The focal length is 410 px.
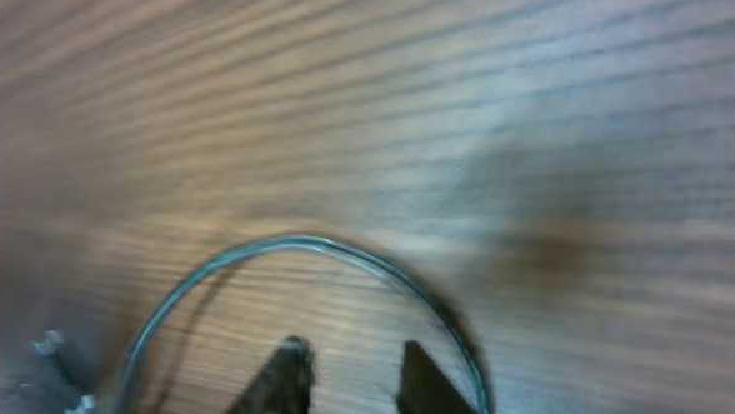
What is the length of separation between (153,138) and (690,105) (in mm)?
194

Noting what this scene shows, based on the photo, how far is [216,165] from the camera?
6.51 inches

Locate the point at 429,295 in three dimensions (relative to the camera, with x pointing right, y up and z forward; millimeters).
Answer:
(21, -30, 138)

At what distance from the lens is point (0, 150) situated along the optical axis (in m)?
0.216

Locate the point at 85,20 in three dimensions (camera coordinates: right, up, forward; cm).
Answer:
(-13.3, 8.8, 18.7)

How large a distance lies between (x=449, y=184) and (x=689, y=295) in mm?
73

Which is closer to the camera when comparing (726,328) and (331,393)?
(726,328)

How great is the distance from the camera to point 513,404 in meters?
0.131

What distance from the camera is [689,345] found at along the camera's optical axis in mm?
113

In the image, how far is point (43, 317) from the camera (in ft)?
0.694

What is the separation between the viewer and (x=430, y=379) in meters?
0.072

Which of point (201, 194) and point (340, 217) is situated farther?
point (201, 194)

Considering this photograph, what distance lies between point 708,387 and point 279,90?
0.164 metres

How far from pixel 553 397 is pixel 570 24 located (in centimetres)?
11.3

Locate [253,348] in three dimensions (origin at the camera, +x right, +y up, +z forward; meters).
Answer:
(-0.047, -0.058, 0.165)

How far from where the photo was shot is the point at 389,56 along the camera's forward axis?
138mm

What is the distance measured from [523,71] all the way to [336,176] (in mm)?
70

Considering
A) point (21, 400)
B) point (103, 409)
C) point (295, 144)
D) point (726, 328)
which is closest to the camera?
point (726, 328)

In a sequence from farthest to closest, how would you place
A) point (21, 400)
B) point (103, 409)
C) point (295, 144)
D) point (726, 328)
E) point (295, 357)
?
point (21, 400) → point (103, 409) → point (295, 144) → point (726, 328) → point (295, 357)

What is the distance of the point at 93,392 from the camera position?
0.202 meters

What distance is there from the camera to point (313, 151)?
0.150 metres

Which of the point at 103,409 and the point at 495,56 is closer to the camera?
the point at 495,56

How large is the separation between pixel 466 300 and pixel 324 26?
108 millimetres
